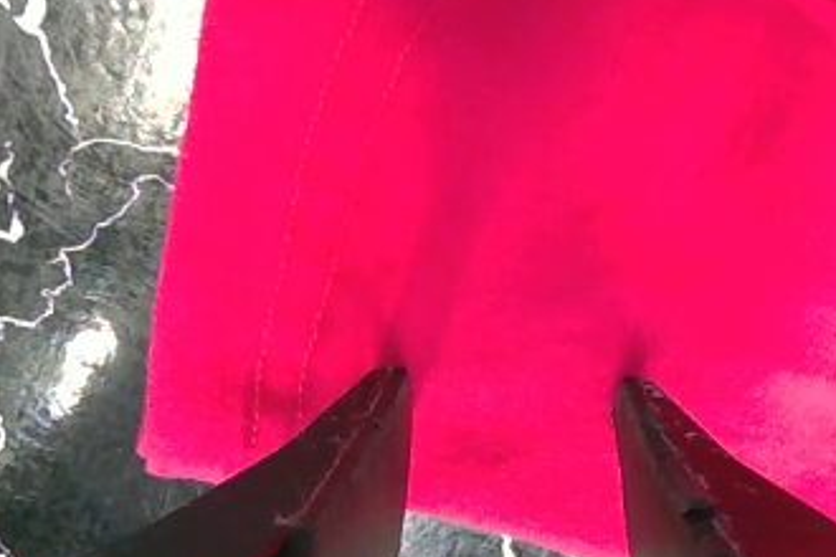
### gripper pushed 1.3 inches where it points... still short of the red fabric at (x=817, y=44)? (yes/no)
no

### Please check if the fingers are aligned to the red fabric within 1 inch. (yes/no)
no

